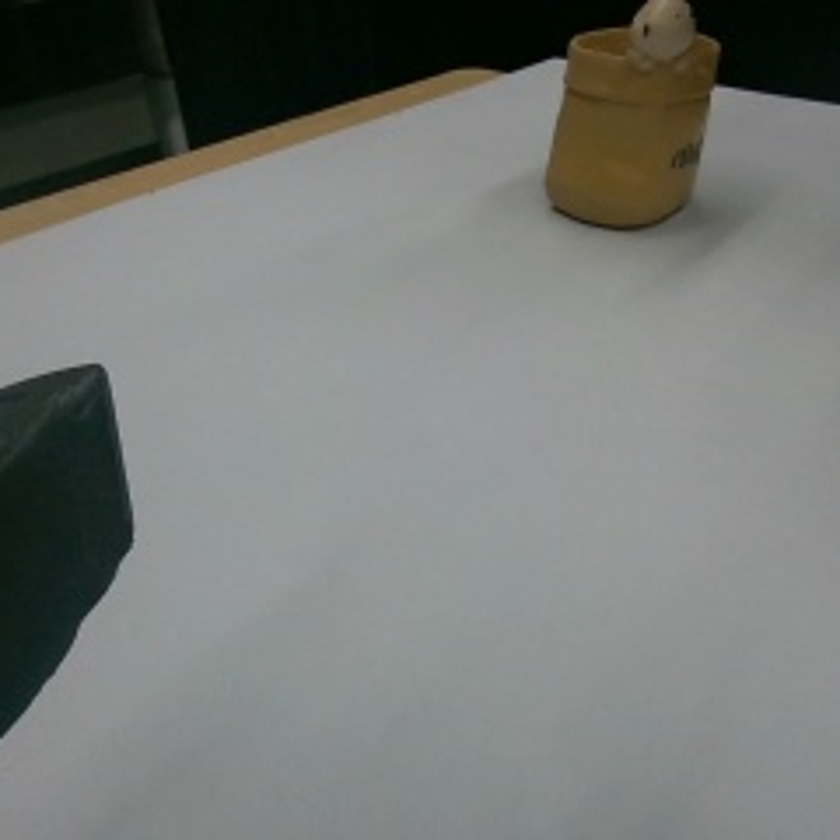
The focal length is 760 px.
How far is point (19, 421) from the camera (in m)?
0.070
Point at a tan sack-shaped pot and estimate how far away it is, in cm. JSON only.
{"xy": [635, 103], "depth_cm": 34.3}
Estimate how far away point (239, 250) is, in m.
0.370
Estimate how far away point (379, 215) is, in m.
0.402
